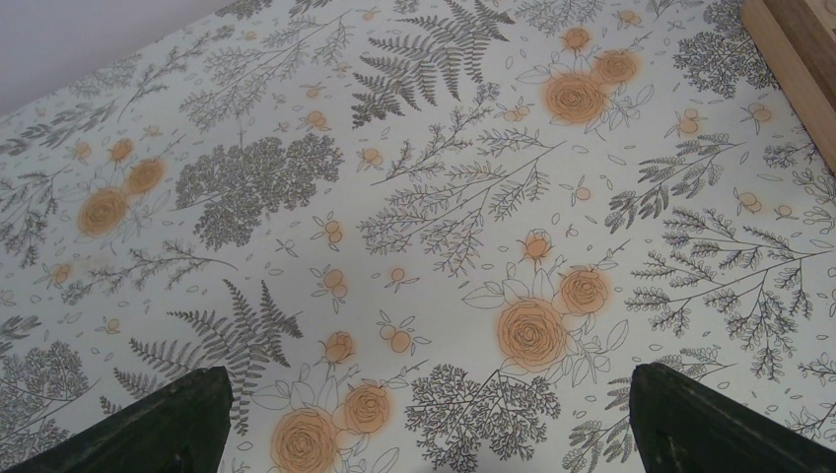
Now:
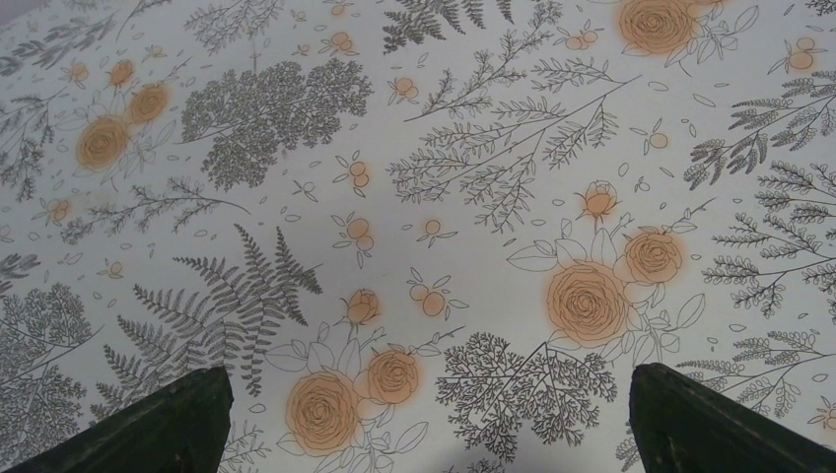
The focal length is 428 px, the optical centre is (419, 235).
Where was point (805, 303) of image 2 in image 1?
[707, 323]
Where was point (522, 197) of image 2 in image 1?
[473, 246]
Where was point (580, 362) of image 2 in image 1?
[528, 385]
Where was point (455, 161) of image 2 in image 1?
[416, 217]
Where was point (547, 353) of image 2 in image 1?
[500, 379]
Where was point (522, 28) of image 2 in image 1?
[468, 104]
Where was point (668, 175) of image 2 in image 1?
[592, 222]
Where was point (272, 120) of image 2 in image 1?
[257, 187]
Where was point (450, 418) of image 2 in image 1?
[418, 442]
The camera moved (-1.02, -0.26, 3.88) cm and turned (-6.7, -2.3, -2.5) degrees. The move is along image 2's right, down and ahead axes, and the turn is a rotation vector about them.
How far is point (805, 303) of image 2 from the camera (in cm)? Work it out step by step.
Match in image 1: (707, 323)
Lens distortion: small
Without the rotation = (707, 323) rotated by (6.7, 2.3, 2.5) degrees = (724, 286)
Disparity in x = 724 - 805 = -81 px
Pixels from centre = 724 - 419 = 305 px
Depth = (focal length * move right - pixels from centre * move ahead) / disparity = (428 * (-1.02) - 305 * 3.88) / (-81) = (-436.56 - 1183.4) / (-81) = -1619.96 / (-81) = 20.0 cm
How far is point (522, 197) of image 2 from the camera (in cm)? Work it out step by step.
Match in image 1: (473, 246)
Lens distortion: small
Without the rotation = (473, 246) rotated by (6.7, 2.3, 2.5) degrees = (491, 199)
Disparity in x = 491 - 522 = -31 px
Pixels from centre = 491 - 419 = 72 px
Depth = (focal length * move right - pixels from centre * move ahead) / disparity = (428 * (-1.02) - 72 * 3.88) / (-31) = (-436.56 - 279.36) / (-31) = -715.92 / (-31) = 23.1 cm
